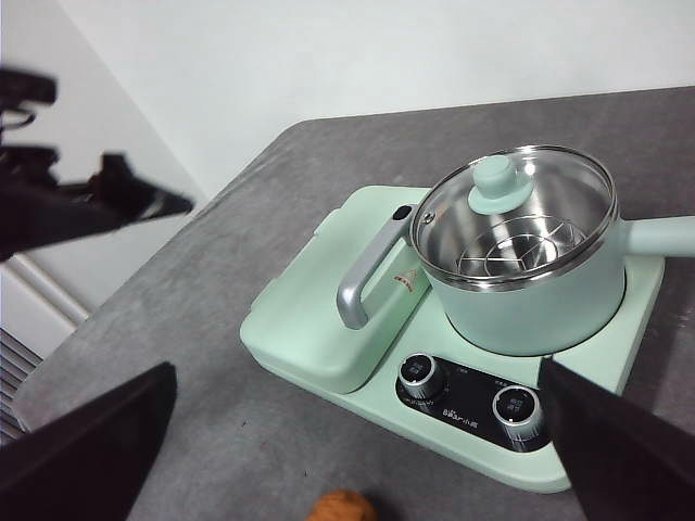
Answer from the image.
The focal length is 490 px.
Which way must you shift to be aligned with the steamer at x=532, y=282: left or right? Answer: Right.
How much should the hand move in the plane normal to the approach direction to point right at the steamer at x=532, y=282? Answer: Right: 121 mm, down: 66 mm.
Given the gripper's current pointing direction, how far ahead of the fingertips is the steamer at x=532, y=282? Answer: Approx. 205 mm.
